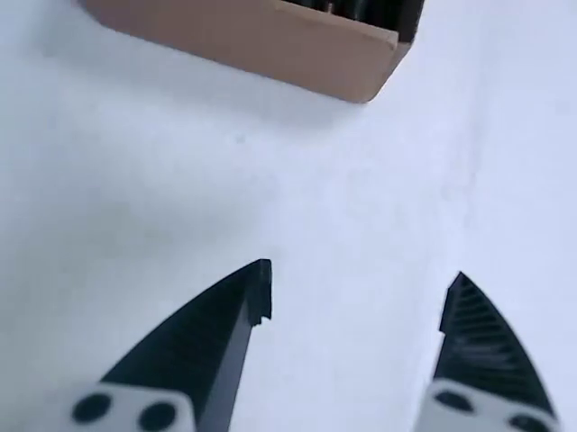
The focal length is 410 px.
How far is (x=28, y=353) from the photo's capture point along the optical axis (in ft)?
0.73

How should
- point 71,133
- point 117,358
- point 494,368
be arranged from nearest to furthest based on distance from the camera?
point 494,368 < point 117,358 < point 71,133

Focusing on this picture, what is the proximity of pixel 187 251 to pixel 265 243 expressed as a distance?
46 millimetres

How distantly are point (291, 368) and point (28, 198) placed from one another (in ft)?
0.60

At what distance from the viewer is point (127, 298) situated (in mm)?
232

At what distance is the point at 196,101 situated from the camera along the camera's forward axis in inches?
10.19

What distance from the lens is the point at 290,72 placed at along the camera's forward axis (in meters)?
0.26

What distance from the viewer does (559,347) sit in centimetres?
24.3

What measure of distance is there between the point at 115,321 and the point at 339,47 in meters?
0.20

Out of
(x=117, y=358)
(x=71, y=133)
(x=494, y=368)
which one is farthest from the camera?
(x=71, y=133)

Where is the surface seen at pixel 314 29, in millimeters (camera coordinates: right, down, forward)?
(10, -103, 224)

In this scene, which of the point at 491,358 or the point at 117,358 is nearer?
the point at 491,358

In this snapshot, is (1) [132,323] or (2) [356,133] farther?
(2) [356,133]

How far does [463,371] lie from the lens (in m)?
0.08

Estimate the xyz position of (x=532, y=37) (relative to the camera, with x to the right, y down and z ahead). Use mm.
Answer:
(165, -125, 284)

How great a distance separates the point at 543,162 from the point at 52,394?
1.062ft

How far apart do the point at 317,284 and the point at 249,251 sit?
0.04 meters

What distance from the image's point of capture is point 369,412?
0.23 metres

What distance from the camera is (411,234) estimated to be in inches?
9.88

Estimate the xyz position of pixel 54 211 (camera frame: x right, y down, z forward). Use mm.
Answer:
(-142, -2, 239)

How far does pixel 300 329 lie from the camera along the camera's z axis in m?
0.23

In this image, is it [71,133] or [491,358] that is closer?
[491,358]

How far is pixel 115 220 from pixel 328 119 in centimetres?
14.5
